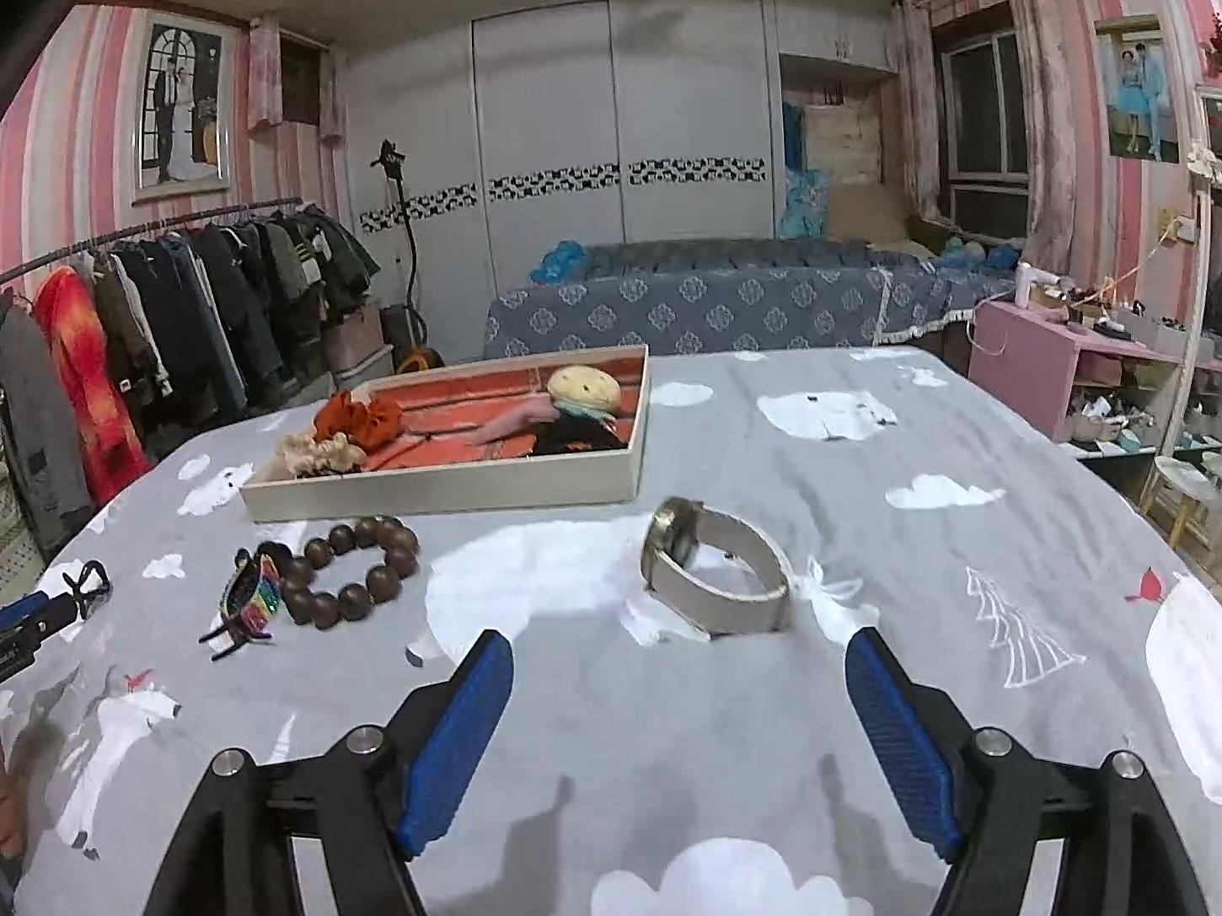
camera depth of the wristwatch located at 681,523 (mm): 246
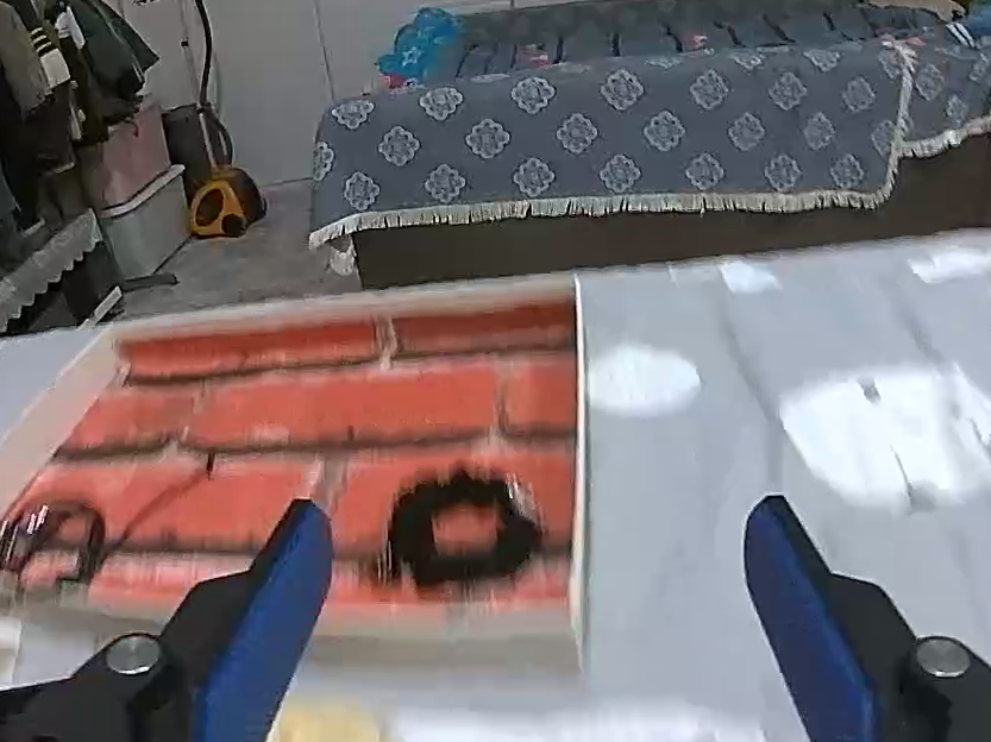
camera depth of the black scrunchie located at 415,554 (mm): 286
